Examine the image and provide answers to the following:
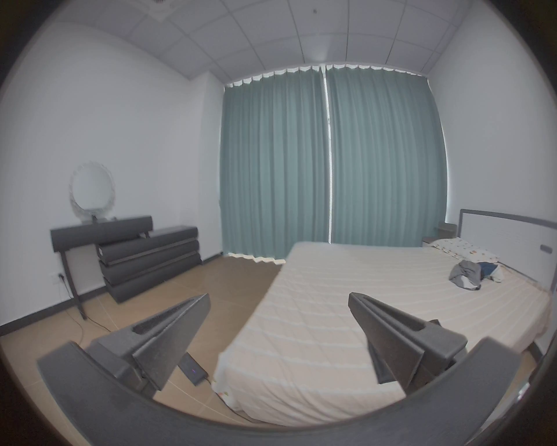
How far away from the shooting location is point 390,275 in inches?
30.99

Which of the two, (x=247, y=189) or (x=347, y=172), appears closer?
(x=347, y=172)

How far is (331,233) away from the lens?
1.86 m

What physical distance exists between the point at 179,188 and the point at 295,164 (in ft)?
5.45

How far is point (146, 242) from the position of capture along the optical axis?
3.957 ft

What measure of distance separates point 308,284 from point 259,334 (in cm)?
41.0

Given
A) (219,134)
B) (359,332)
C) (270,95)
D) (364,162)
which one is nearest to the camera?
(359,332)

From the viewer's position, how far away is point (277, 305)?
58.2 cm

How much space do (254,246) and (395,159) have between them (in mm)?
2270

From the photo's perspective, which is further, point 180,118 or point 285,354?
point 180,118

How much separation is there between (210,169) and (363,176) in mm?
2085

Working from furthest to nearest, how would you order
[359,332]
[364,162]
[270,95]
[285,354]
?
[270,95] → [364,162] → [359,332] → [285,354]

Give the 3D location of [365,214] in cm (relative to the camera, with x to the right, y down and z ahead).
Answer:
(108.4, -10.6, 170.5)

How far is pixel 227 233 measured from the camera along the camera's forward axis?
91.83 inches

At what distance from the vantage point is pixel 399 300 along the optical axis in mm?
538

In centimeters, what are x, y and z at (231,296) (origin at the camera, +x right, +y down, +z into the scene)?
(-45.3, 70.3, 131.6)

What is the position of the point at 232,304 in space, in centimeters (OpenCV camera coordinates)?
(-40.9, 71.9, 120.3)

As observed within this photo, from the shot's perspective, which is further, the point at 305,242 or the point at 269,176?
the point at 269,176

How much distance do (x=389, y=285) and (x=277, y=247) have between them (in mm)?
1579

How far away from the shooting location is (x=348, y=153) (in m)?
1.66

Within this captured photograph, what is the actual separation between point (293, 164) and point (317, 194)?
507 mm

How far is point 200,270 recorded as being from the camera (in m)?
1.81

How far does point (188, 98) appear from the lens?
5.559 ft
